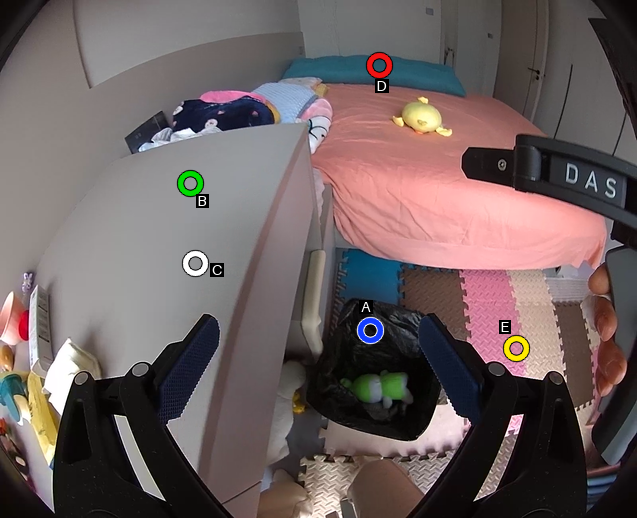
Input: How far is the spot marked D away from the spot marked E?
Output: 1944 millimeters
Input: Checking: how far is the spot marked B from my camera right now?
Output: 278 millimeters
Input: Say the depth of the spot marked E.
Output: 726 millimeters
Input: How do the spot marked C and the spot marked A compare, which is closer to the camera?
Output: The spot marked C
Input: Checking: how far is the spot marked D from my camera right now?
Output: 1382 millimeters
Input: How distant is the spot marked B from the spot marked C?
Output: 143 millimeters
